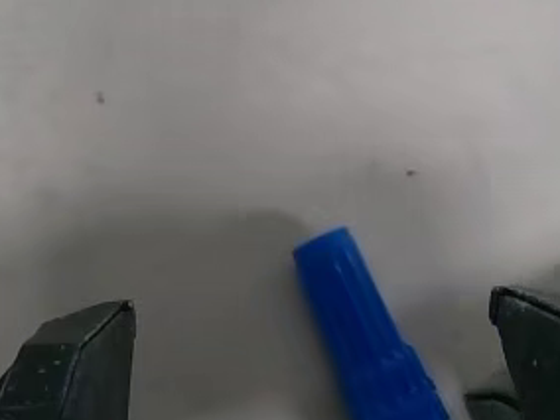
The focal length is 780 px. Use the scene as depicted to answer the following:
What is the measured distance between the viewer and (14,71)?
0.12 metres

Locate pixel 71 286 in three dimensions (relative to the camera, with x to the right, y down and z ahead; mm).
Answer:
(-30, 11, 109)

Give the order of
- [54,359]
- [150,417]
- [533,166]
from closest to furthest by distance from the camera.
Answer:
[54,359], [150,417], [533,166]

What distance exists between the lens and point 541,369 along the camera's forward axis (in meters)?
0.10

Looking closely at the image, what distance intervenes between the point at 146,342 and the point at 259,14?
0.186ft

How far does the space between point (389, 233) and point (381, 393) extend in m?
0.03

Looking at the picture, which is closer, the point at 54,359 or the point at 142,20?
the point at 54,359

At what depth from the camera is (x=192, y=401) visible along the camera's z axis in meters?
0.11

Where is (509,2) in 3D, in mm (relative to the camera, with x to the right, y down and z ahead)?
(41, -37, 141)

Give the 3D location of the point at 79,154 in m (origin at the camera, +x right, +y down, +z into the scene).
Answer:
(-0.030, -0.008, 0.115)

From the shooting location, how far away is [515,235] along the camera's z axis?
0.13 meters

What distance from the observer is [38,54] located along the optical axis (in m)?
0.12

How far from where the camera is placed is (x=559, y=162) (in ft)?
0.44

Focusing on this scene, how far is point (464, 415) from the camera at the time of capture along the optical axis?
0.12 meters

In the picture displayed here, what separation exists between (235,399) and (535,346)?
1.64 inches

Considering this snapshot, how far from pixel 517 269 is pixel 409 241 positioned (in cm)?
1.9

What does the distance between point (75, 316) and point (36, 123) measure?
0.115 feet

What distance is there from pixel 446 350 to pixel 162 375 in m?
0.04

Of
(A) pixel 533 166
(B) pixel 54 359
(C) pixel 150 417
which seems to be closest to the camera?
(B) pixel 54 359

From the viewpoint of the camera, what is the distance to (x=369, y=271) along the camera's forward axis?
0.12 meters

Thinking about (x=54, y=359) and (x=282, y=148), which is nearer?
(x=54, y=359)

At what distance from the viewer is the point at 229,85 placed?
12.4 cm
